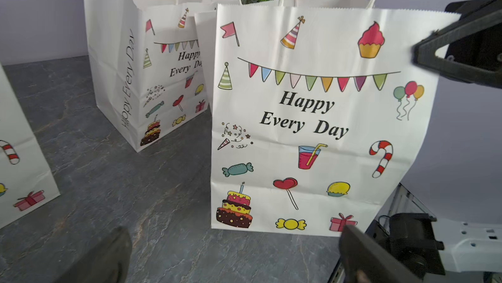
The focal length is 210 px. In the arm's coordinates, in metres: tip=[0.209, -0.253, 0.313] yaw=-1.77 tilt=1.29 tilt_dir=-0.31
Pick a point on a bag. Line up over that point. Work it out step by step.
Bag: at (319, 118)
Where the gripper would land: below the picture
Offset right in the picture ≈ 0.091 m
Offset up in the picture ≈ 0.109 m
Picture right, in the arm's axes = (cos(yaw), sin(yaw)) = (cos(-1.77), sin(-1.77)) = (-0.198, -0.980)
Picture up, in the arm's axes = (-sin(yaw), cos(yaw)) = (0.980, -0.198)
Move = offset right * picture right + offset up * picture up = 0.091 * (-0.198, -0.980) + 0.109 * (0.980, -0.198) = (0.089, -0.111) m
Goal = tip + move = (0.209, -0.253) + (0.089, -0.111) = (0.298, -0.364) m
Distance to move = sqrt(0.089^2 + (-0.111)^2) = 0.142 m
Lined up before moving (within 0.02 m)? 0.142 >= 0.02, so no
